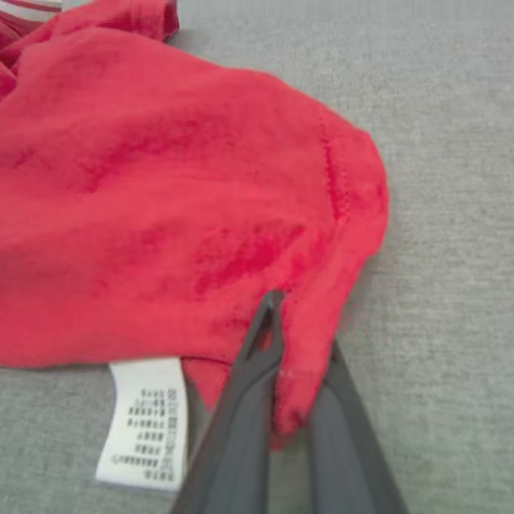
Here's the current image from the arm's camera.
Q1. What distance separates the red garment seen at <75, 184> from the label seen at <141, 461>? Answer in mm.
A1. That's roughly 86 millimetres.

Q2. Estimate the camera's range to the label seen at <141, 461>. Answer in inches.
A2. Estimated at 3.6 inches.

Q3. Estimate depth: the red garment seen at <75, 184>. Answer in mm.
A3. 122 millimetres, roughly.

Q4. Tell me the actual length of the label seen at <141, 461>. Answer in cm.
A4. It's about 3.1 centimetres long.

